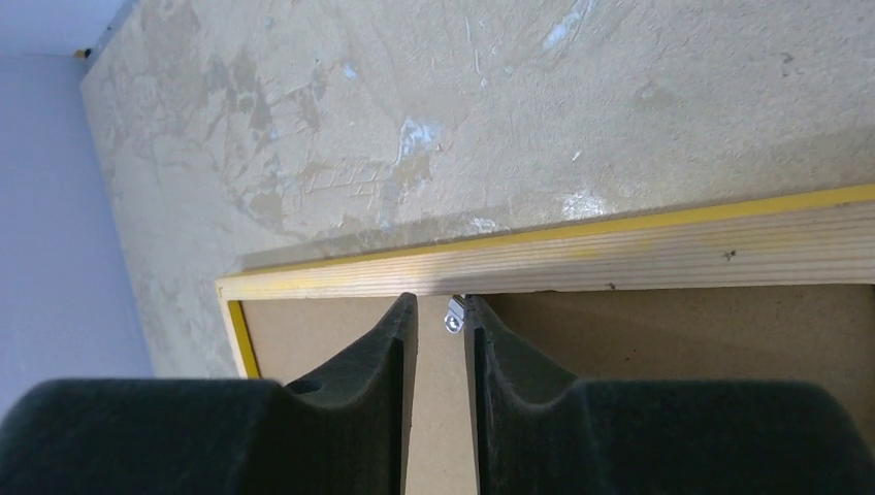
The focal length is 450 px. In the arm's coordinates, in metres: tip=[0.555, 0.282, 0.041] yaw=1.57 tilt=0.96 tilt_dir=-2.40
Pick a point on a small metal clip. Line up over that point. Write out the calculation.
Small metal clip: pixel (455, 317)
Going straight down, the gripper lands at: (478, 287)
Offset right in the picture ≈ -0.010 m
Offset up in the picture ≈ -0.014 m
Picture right, in the arm's axes = (cos(yaw), sin(yaw)) = (cos(1.57), sin(1.57)) = (0.001, 1.000)
Picture up, in the arm's axes = (-sin(yaw), cos(yaw)) = (-1.000, 0.001)
Move = offset right · picture right + offset up · picture up = -0.010 · (0.001, 1.000) + (-0.014) · (-1.000, 0.001) = (0.014, -0.010) m
Goal = tip + move = (0.555, 0.282) + (0.014, -0.010) = (0.569, 0.272) m
Length of the move = √(0.014² + (-0.010)²) = 0.017 m
Lined up before moving (within 0.02 m)? 0.017 < 0.02, so yes
